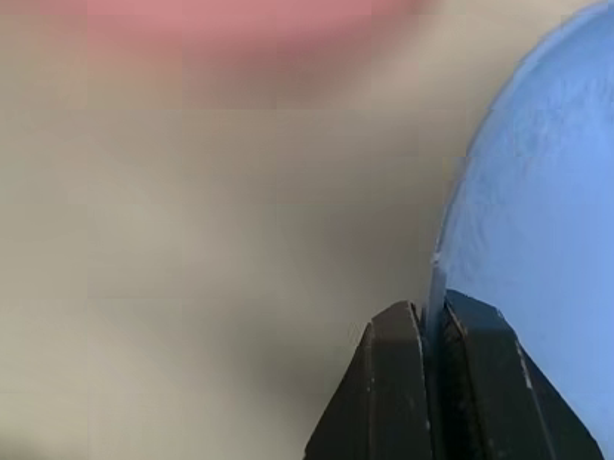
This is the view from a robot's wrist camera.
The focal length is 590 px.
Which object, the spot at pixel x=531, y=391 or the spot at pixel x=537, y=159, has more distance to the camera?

The spot at pixel x=537, y=159.

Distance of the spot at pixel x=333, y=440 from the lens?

Roughly 0.065 m.

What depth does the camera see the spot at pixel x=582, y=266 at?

About 0.129 m.

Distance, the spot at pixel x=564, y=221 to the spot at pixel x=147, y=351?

It comes to 0.114 m.

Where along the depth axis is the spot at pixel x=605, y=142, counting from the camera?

About 0.140 m from the camera.

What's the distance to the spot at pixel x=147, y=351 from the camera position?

Depth: 0.163 m.

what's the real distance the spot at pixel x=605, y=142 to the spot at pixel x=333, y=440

Looks like 0.113 m.

